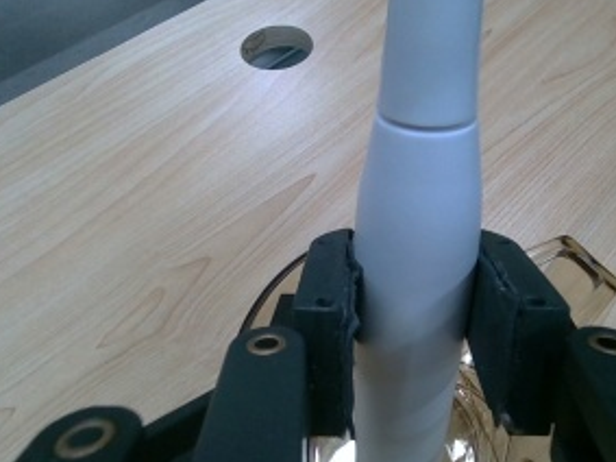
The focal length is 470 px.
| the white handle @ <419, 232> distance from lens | 0.082 meters |
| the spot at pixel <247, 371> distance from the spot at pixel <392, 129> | 0.045 meters |
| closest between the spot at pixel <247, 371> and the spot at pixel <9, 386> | The spot at pixel <247, 371> |
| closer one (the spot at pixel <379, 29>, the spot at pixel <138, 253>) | The spot at pixel <138, 253> |
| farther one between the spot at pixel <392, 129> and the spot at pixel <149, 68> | The spot at pixel <149, 68> |
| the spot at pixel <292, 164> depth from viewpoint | 0.266 meters |
